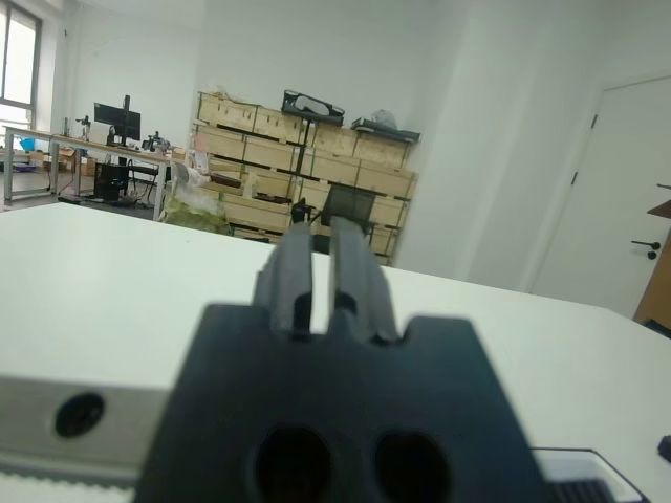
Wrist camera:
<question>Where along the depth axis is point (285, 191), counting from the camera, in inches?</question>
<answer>126.6 in</answer>
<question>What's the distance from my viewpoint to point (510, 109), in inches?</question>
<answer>107.4 in</answer>
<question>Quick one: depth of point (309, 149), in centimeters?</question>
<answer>317.4 cm</answer>
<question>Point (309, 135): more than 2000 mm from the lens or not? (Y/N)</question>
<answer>Y</answer>
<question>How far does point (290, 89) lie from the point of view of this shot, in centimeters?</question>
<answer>324.6 cm</answer>
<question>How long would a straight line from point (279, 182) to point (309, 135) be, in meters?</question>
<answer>0.571 m</answer>
